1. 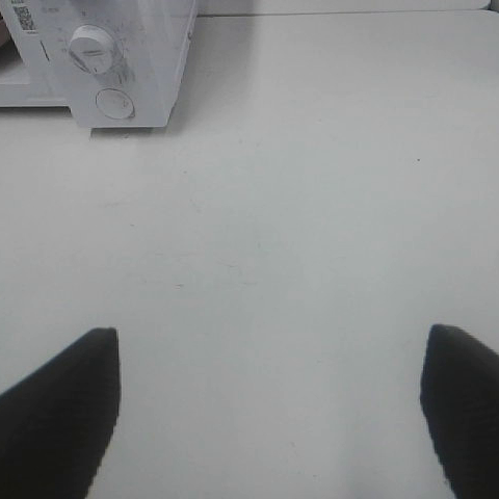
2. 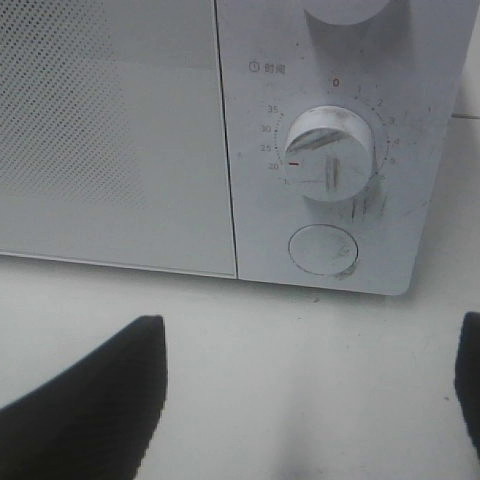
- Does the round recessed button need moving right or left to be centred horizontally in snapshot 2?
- left
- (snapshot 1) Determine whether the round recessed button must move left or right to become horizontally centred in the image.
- right
